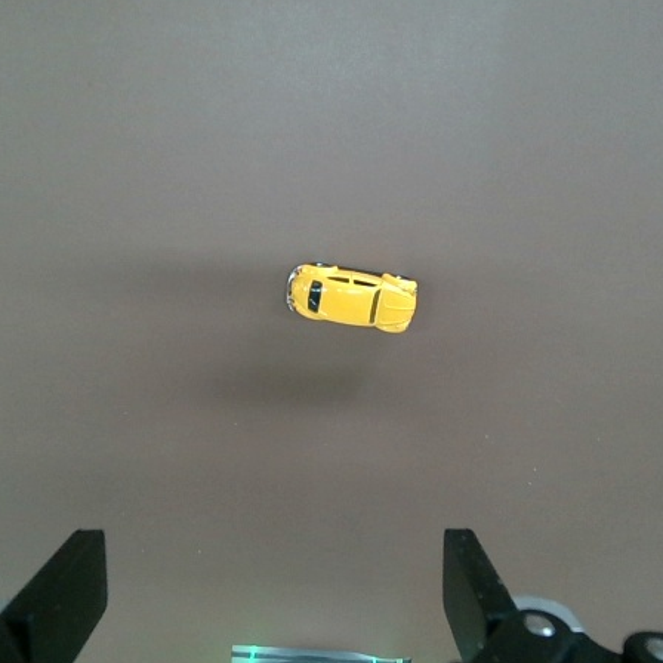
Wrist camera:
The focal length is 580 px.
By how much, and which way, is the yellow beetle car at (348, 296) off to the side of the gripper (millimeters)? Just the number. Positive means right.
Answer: 39
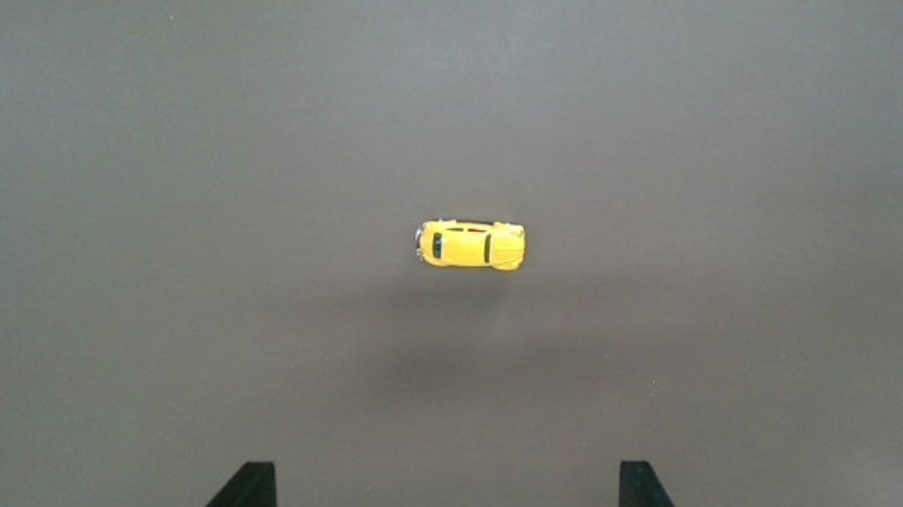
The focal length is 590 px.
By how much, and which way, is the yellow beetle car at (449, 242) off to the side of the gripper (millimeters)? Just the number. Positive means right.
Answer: -27
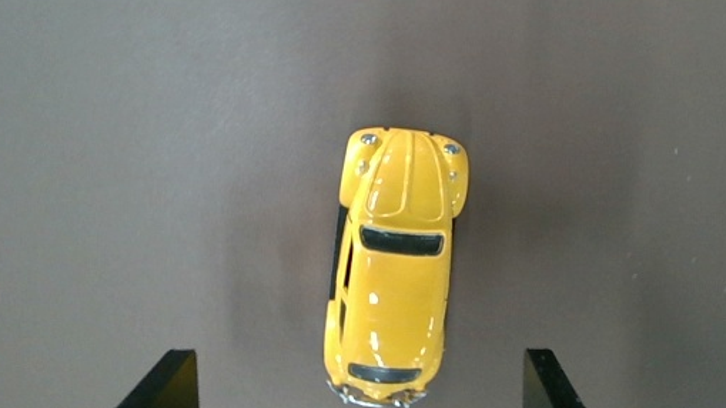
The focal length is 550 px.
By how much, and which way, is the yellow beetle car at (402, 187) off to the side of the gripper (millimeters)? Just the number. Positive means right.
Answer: 13
